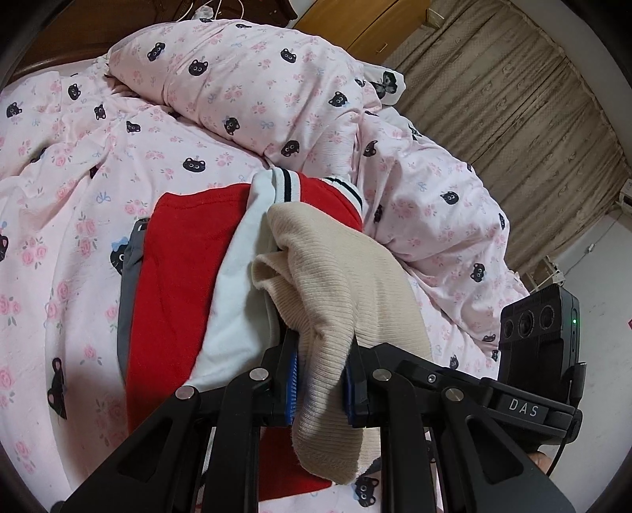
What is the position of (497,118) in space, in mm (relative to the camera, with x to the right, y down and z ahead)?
(1395, -1149, 1210)

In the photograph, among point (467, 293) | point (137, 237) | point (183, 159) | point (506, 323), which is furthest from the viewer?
point (467, 293)

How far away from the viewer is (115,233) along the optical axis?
0.153 metres

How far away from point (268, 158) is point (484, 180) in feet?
6.337

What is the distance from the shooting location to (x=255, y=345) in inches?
4.58

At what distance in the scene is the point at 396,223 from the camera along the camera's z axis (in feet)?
1.153

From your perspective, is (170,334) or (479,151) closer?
(170,334)

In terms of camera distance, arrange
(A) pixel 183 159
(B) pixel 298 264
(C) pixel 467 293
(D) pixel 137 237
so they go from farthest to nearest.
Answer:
(C) pixel 467 293, (A) pixel 183 159, (D) pixel 137 237, (B) pixel 298 264

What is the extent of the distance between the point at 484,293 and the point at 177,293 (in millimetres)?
448

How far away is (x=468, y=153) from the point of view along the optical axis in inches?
58.65

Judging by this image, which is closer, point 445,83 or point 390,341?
point 390,341

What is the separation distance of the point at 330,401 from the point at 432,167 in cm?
37.4

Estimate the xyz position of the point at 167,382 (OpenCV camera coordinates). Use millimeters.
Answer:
(-76, 59, 97)

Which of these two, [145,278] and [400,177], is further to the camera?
[400,177]

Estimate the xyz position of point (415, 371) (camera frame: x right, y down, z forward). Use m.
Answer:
(0.055, 0.058, 0.118)

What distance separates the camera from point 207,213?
0.492 feet

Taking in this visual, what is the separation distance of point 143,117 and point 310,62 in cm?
28.9

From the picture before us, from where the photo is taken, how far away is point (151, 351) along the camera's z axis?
0.102 metres

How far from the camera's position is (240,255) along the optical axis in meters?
0.133

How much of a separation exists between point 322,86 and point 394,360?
388 millimetres

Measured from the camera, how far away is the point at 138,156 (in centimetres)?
21.6

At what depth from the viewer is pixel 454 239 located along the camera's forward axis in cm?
33.6

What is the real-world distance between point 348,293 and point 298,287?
0.021m
